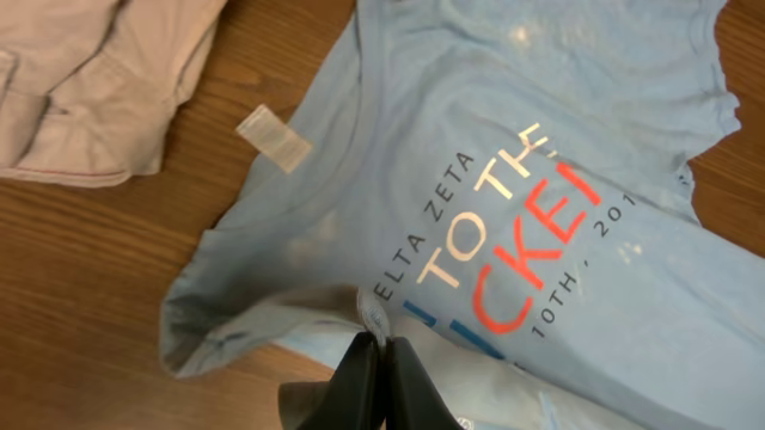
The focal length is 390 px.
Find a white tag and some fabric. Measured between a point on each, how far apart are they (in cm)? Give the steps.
White tag: pixel (280, 143), depth ≈ 27.1 cm
Fabric: pixel (506, 120), depth ≈ 31.3 cm
Difference in the image plane ≈ 17.3 cm
Depth difference = 31.3 - 27.1 = 4.2 cm
Total distance = √(difference in the image plane² + depth difference²) = √(17.3² + 4.2²) = 17.8 cm
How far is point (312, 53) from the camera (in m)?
0.28
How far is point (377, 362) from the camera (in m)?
0.09
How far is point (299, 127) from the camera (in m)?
0.28
